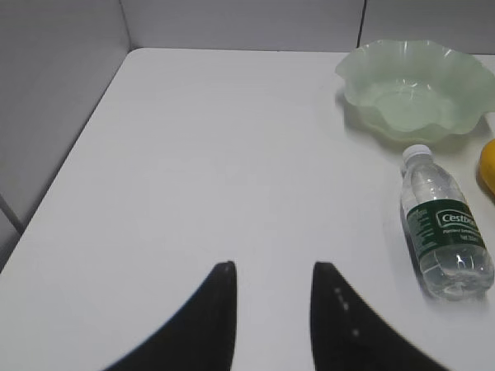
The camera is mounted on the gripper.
Given the gripper's current pointing direction, how far ahead of the fingertips is the bottle at (x=445, y=235) in centimeters? Roughly is fine.

22

Lateral offset, tool tip to the bottle at (x=445, y=235) in centimeters? Roughly is fine. Count right as positive.

16

